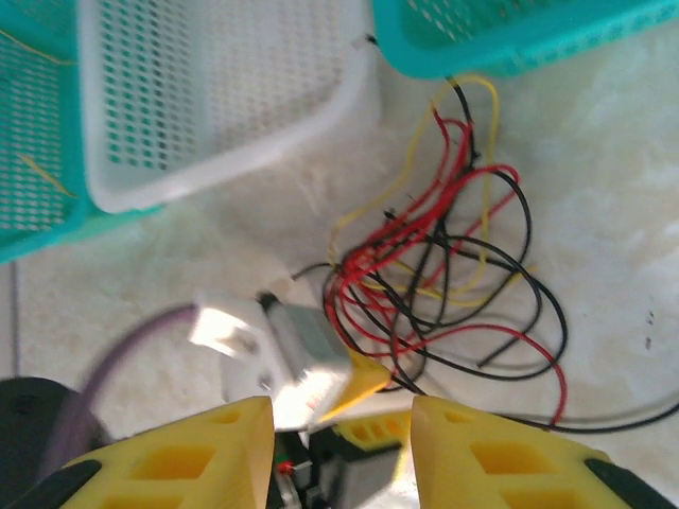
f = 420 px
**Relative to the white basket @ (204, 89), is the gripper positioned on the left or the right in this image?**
Right.

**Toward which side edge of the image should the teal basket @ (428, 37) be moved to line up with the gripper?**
Left.

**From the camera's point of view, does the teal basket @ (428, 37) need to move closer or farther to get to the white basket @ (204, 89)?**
Farther.

